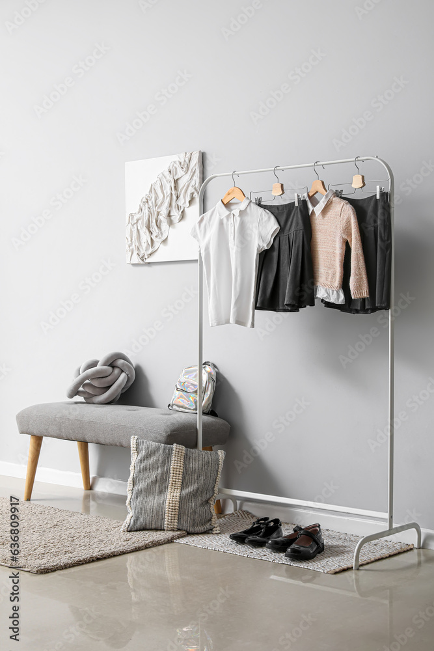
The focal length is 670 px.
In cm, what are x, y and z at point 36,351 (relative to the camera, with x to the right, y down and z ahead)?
(-108, 16, 403)

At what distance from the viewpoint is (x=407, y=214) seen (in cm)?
278

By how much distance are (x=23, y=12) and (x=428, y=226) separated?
2.85 meters

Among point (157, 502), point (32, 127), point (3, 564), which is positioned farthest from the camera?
point (32, 127)

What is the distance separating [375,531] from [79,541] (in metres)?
1.21

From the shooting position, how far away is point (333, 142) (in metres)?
2.96

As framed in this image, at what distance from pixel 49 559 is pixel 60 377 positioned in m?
1.61

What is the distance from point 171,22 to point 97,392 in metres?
1.95

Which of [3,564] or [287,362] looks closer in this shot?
[3,564]

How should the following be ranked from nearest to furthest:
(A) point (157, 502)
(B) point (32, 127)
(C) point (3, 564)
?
(C) point (3, 564)
(A) point (157, 502)
(B) point (32, 127)

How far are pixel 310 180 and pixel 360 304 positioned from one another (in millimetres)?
693

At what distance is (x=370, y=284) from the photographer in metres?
2.62

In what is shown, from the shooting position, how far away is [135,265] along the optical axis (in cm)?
363

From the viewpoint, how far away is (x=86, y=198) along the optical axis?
3.82 meters

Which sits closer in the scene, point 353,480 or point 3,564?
point 3,564

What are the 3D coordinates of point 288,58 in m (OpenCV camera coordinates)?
(0.33, -1.22, 3.08)

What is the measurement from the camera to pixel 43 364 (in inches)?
157

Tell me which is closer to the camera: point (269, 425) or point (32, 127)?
point (269, 425)

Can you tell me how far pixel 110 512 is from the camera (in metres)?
3.21

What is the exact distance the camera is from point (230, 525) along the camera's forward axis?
9.75ft

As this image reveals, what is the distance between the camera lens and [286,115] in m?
3.09

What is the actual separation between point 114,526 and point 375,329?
141cm

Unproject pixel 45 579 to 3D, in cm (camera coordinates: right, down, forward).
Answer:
(-58, 85, 227)
